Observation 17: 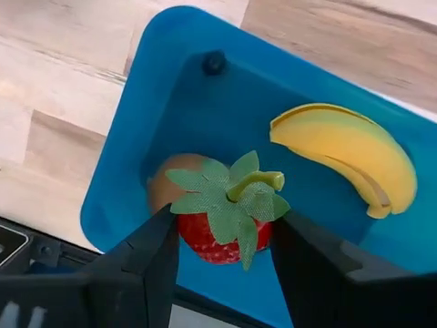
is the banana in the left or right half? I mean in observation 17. Right.
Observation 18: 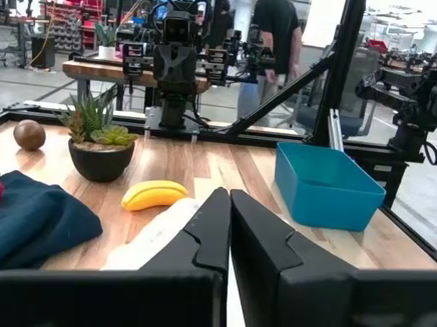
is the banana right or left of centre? Left.
